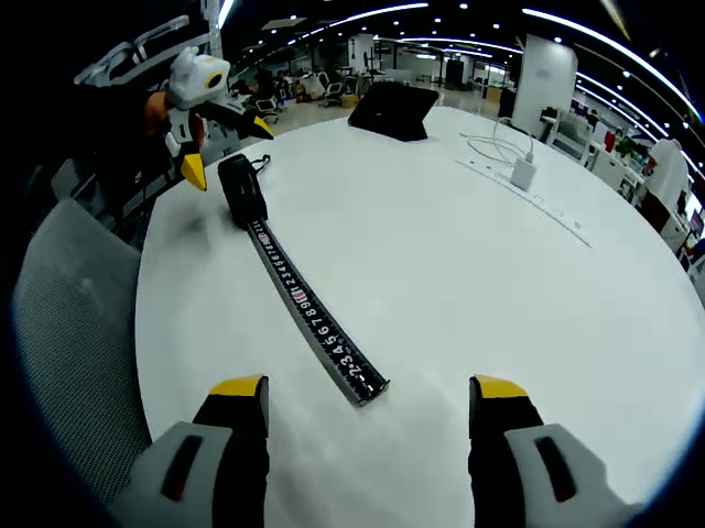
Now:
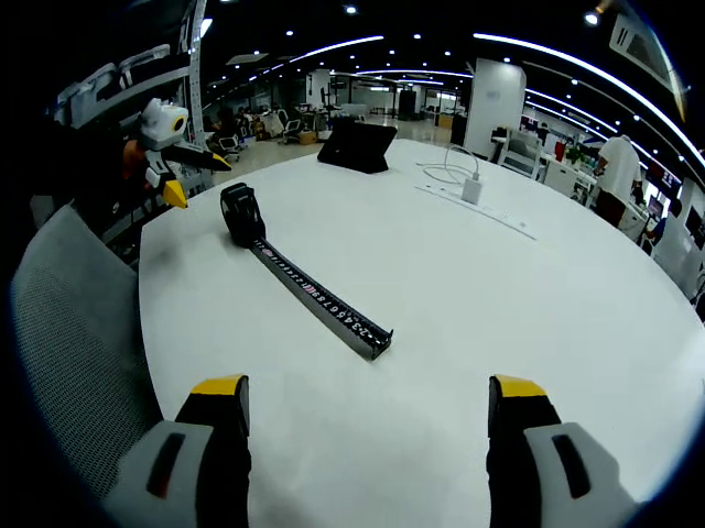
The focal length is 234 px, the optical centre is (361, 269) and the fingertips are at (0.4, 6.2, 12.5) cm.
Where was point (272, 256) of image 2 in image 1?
[268, 244]
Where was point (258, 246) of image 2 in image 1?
[255, 230]
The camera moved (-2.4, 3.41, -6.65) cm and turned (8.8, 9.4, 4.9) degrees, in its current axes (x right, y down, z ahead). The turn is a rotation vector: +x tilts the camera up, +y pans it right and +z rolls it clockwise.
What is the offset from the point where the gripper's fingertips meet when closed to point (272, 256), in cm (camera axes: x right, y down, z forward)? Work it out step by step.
In image 1: (268, 244)
Lens distortion: small
Without the rotation = (268, 244) rotated by (-8.8, -9.4, -4.9) degrees = (220, 290)
Disparity in x = 220 - 272 = -52 px
Pixels from centre = 220 - 361 = -141 px
Depth = (focal length * move right - pixels from centre * move ahead) / disparity = (234 * (-2.4) - (-141) * (-6.65)) / (-52) = (-561.6 - 937.65) / (-52) = -1499.25 / (-52) = 28.8 cm
Right of the camera: about -11.5 cm
Down from the camera: about -1.7 cm
Offset = (right, down, depth) - fingertips = (-11.5, -1.7, 28.8) - (0.4, 6.2, 12.5) = (-11.9, -7.9, 16.3) cm
Would closing now pinch that exact spot? no
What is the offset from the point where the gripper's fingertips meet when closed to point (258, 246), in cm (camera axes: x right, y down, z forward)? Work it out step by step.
In image 1: (255, 230)
Lens distortion: small
Without the rotation = (255, 230) rotated by (-8.8, -9.4, -4.9) degrees = (204, 276)
Disparity in x = 204 - 258 = -54 px
Pixels from centre = 204 - 361 = -157 px
Depth = (focal length * move right - pixels from centre * move ahead) / disparity = (234 * (-2.4) - (-157) * (-6.65)) / (-54) = (-561.6 - 1044.05) / (-54) = -1605.65 / (-54) = 29.7 cm
Right of the camera: about -14.1 cm
Down from the camera: about -3.1 cm
Offset = (right, down, depth) - fingertips = (-14.1, -3.1, 29.7) - (0.4, 6.2, 12.5) = (-14.5, -9.3, 17.2) cm
Would closing now pinch that exact spot? no
